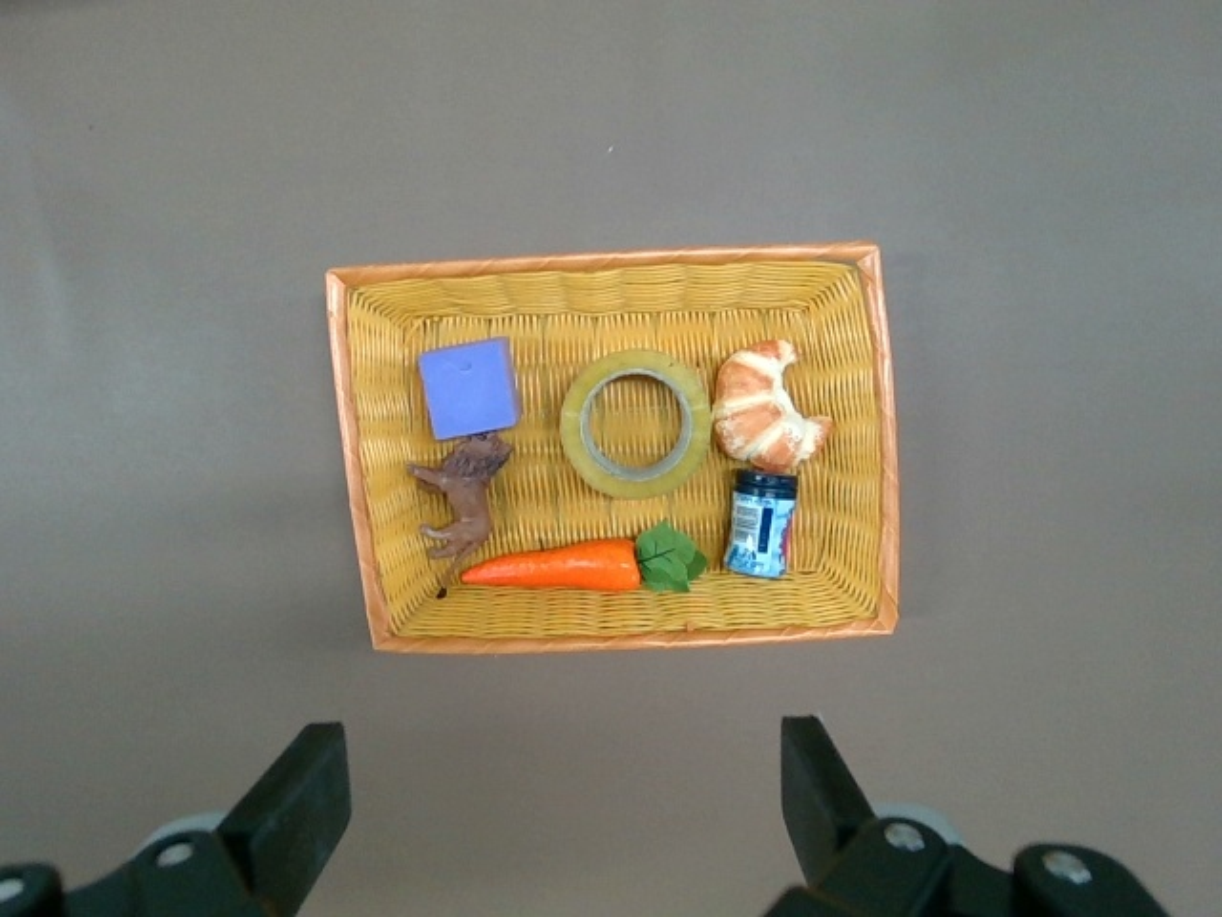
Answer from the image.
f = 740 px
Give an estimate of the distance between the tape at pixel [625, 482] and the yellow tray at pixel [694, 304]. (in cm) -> Roughly 14.7 cm in a straight line.
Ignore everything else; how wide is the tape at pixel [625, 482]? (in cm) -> Probably around 11.3 cm.
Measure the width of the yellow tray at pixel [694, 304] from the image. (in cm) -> Something like 39.6 cm.
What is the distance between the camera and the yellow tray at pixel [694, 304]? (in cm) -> The camera is 57.0 cm from the yellow tray at pixel [694, 304].
